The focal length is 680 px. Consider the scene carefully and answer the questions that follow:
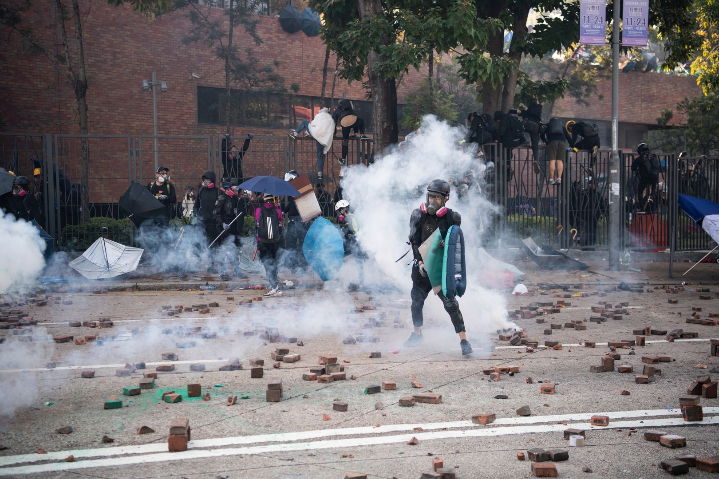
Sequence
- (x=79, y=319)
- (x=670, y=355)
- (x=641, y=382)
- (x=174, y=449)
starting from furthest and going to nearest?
(x=79, y=319) > (x=670, y=355) > (x=641, y=382) > (x=174, y=449)

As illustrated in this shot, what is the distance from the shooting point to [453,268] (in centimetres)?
711

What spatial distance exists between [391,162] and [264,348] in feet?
17.7

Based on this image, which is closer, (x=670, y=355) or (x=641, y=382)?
(x=641, y=382)

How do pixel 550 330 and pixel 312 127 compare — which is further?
pixel 312 127

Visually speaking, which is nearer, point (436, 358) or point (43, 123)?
point (436, 358)

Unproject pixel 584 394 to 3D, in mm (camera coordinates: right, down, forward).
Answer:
(1816, 1256, 5484)

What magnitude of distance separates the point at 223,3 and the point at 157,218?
43.7ft

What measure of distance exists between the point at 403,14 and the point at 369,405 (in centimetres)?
1042

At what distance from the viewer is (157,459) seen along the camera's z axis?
4043mm

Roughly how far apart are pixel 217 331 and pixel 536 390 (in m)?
4.01

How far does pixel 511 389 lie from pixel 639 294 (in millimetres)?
7250

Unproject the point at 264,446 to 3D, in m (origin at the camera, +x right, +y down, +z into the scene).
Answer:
(-0.60, 1.31, 4.30)

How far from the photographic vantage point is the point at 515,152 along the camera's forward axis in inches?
595

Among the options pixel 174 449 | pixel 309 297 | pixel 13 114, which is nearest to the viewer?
pixel 174 449

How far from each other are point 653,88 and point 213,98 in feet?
83.5

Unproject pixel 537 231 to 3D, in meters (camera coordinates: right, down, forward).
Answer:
(3.94, -0.18, 15.04)

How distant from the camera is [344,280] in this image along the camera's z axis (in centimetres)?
1249

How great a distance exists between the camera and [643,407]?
16.9 ft

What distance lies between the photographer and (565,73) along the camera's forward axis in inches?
1190

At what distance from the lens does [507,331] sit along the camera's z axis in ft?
27.0

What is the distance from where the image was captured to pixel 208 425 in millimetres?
4676

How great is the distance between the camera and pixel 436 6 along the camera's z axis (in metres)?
14.7
